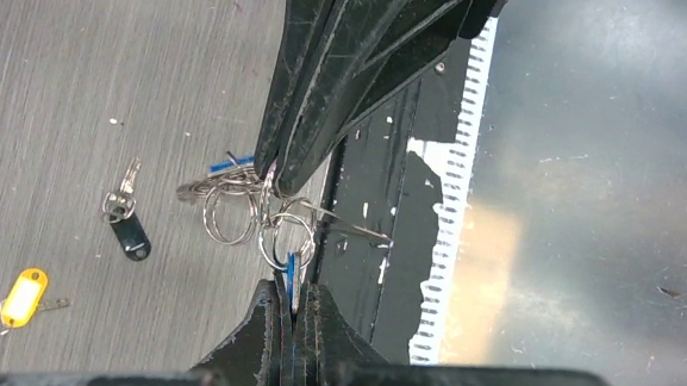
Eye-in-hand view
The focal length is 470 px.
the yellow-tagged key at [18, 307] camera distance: 14 inches
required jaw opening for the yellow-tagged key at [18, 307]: 1 inch
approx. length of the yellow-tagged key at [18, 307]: 2 inches
